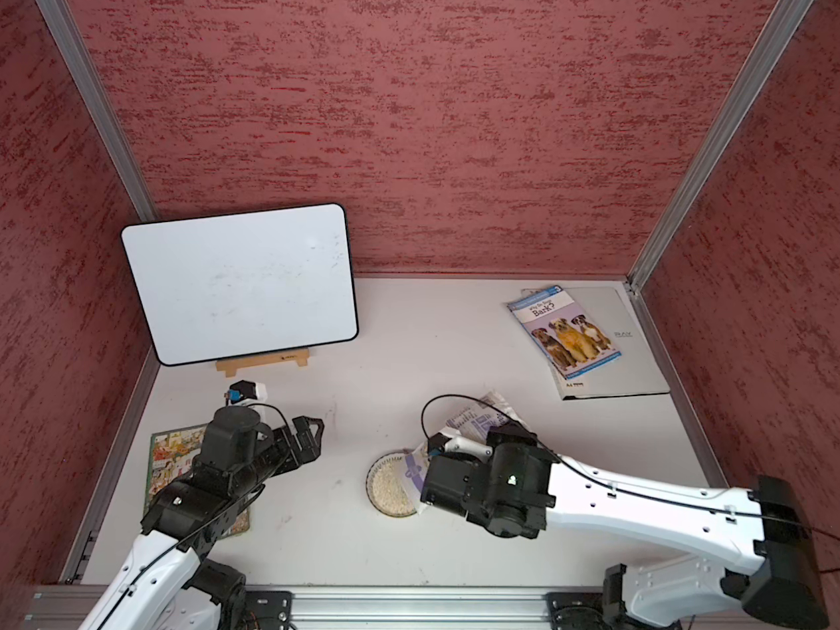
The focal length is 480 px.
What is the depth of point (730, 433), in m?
0.94
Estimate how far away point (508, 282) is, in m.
1.25
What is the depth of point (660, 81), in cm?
89.0
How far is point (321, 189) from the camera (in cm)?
107.1
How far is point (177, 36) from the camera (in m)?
0.83
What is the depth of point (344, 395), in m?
1.01
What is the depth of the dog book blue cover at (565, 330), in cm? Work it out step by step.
Endpoints: (536, 293), (594, 367)
Physical size ~ 22.1 cm
Apparent size = sqrt((594 - 536)**2 + (367 - 293)**2) = 94 px
Distance from the camera = focal length * physical size / apparent size = 480 * 22.1 / 94 = 112.9 cm
